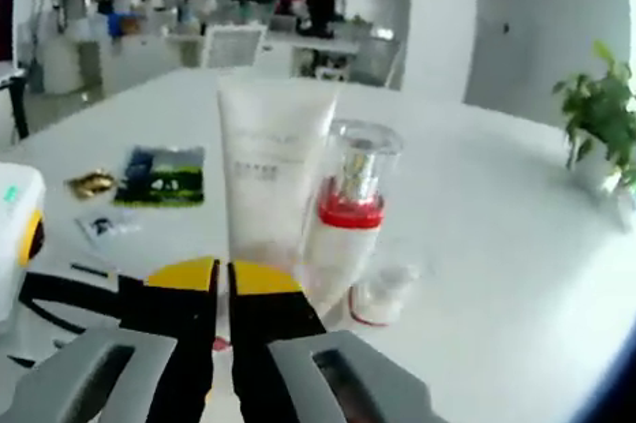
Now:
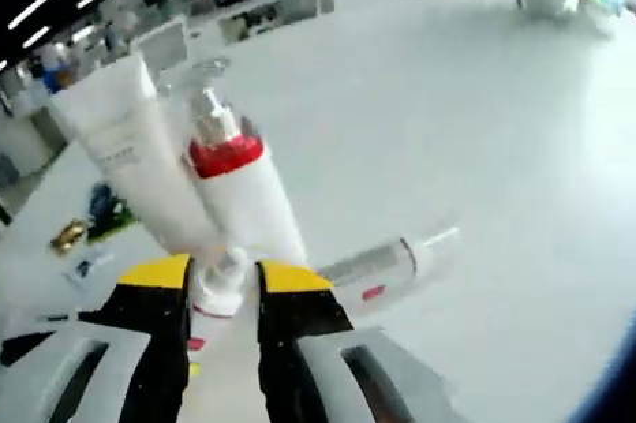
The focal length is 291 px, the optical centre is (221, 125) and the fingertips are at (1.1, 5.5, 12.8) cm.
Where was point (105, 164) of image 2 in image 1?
[241, 169]
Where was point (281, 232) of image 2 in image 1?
[345, 287]
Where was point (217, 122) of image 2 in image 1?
[360, 183]
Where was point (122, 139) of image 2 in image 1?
[270, 156]
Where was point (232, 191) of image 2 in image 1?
[339, 245]
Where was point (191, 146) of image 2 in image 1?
[328, 192]
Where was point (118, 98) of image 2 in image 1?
[292, 123]
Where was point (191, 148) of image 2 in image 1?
[327, 194]
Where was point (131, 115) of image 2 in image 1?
[294, 141]
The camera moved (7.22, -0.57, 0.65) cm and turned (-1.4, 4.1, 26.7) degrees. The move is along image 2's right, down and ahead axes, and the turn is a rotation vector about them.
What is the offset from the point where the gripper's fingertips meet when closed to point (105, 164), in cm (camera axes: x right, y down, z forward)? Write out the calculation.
Same point in image 1: (241, 169)
Lens distortion: small
Corrected for the turn = (241, 169) rotated by (1.4, -4.1, -26.7) degrees = (237, 153)
Disparity in x = 237 - 105 = 132 px
Pixels from centre = 237 - 221 = 16 px
Depth = (focal length × move right - pixels from centre × move ahead) / disparity = (291 × 7.22 - 16 × 0.65) / 132 = (2101.02 - 10.4) / 132 = 2090.62 / 132 = 15.8 cm
Right of the camera ≈ -6.7 cm
Down from the camera ≈ 2.2 cm
From the fingertips = (right, down, depth) - fingertips = (-6.7, 2.2, 15.8) - (1.1, 5.5, 12.8) = (-7.8, -3.3, 3.0) cm
Would the fingertips close on that exact spot? no
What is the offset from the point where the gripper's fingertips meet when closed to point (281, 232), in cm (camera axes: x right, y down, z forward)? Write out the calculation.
Same point in image 1: (345, 287)
Lens distortion: too large to triangulate
Depth ≈ 16.5 cm
Right of the camera ≈ 3.6 cm
Down from the camera ≈ 6.5 cm
From the fingertips = (right, down, depth) - fingertips = (3.6, 6.5, 16.5) - (1.1, 5.5, 12.8) = (2.5, 1.0, 3.7) cm
Would the fingertips close on that exact spot? no
